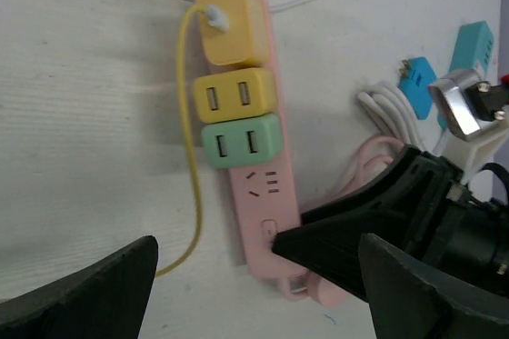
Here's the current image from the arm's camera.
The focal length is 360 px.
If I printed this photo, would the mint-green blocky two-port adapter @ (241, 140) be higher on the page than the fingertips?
yes

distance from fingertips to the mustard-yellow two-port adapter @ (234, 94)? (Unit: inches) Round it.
3 in

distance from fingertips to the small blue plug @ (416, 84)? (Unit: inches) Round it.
13 in

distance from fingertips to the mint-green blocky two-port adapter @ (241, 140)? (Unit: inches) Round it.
3 in

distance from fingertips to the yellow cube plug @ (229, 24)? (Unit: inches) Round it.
4 in

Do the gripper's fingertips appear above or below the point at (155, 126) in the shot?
below

